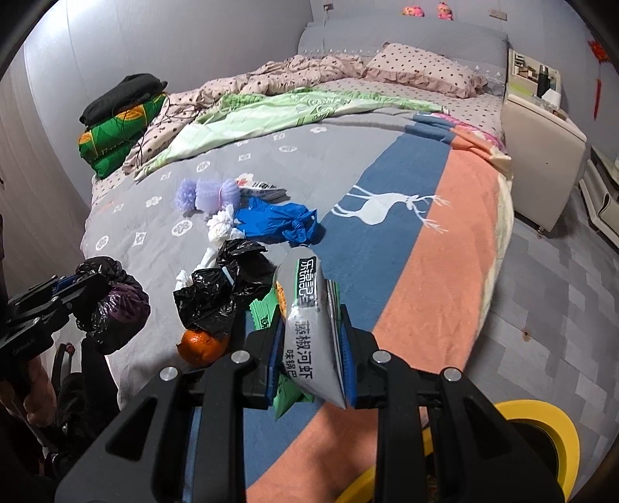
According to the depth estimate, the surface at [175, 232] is 14.7 inches from the camera.
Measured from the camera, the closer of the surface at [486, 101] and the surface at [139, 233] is the surface at [139, 233].
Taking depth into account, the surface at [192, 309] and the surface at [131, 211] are 16.5 inches apart.
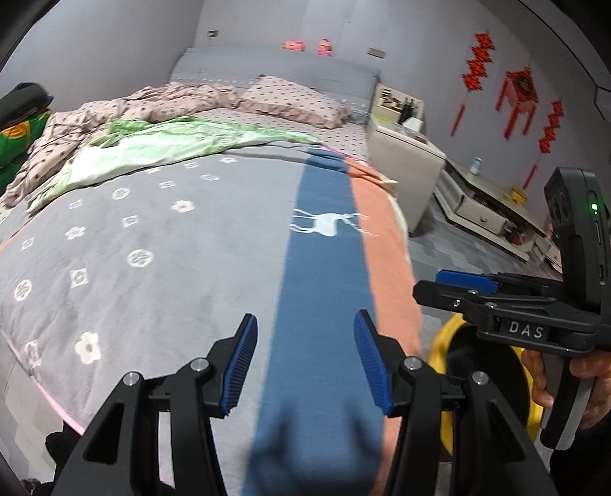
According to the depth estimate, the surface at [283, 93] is 59.6 inches from the camera.
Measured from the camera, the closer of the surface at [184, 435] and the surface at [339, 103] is the surface at [184, 435].
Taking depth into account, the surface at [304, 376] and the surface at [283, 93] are 71.8 inches apart.
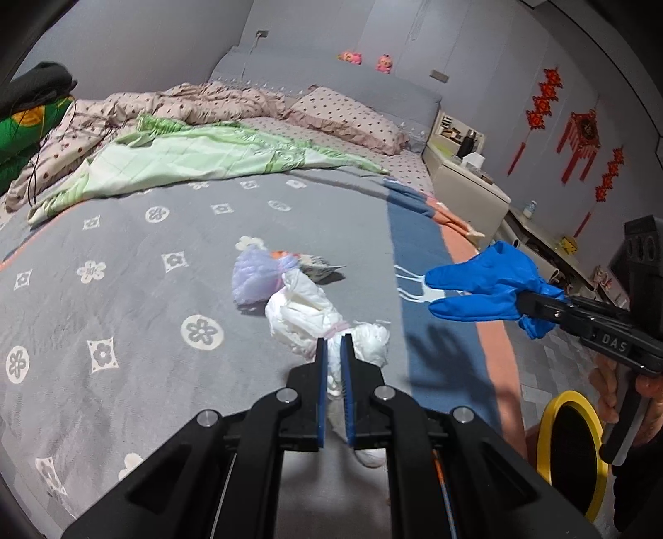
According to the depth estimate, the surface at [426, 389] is 9.7 inches from the camera.
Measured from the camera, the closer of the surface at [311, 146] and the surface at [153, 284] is the surface at [153, 284].
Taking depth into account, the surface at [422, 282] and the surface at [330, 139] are 48.2 inches apart.
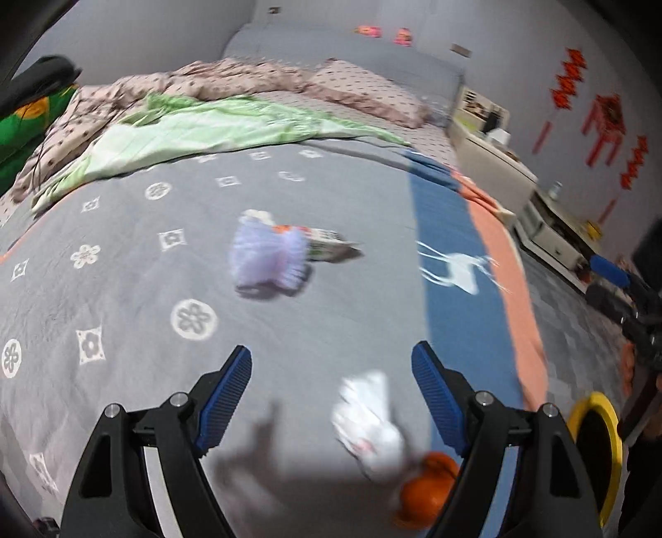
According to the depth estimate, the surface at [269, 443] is 5.9 inches from the camera.
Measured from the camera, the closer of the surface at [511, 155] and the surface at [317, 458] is the surface at [317, 458].
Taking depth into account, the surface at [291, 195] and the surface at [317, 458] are 13.6 inches apart.
